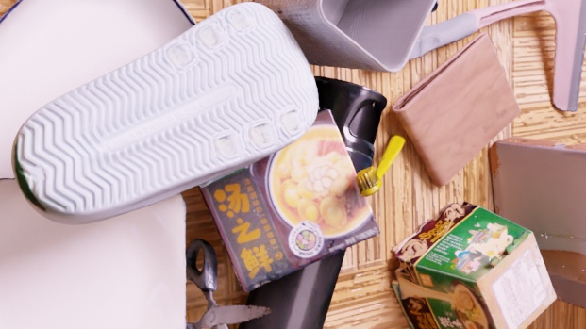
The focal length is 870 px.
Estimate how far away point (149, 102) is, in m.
0.55
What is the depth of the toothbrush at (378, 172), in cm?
70.0
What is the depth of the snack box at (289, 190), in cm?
66.0
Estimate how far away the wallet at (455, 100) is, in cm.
79.9
